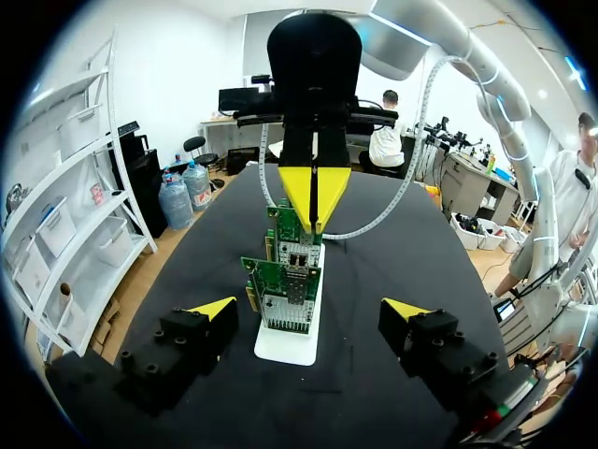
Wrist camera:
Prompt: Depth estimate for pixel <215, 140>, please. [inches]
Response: 98.4 inches

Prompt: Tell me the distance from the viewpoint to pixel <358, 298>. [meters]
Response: 0.295 meters

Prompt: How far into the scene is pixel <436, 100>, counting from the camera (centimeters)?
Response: 201.7 centimeters

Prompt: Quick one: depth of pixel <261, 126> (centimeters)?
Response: 259.7 centimeters

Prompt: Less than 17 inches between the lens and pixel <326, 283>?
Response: yes

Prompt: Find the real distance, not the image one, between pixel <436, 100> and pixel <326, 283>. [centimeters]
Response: 326.5 centimeters

